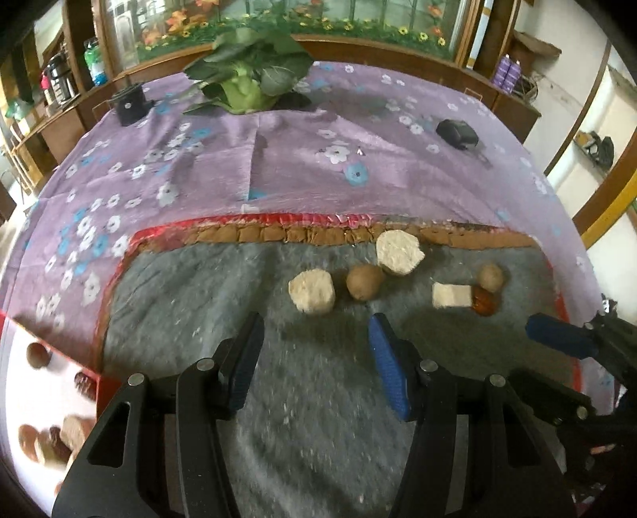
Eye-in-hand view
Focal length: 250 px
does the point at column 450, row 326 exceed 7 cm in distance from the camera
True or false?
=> True
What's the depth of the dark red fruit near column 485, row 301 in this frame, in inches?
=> The dark red fruit near column 485, row 301 sits about 5.3 in away.
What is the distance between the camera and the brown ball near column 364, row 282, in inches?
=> About 5.2 in.
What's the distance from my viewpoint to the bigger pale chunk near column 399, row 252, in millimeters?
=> Estimated at 143 mm.
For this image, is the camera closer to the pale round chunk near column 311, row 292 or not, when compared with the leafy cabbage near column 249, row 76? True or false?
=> True
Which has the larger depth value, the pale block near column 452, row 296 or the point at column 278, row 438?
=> Probably the pale block near column 452, row 296.
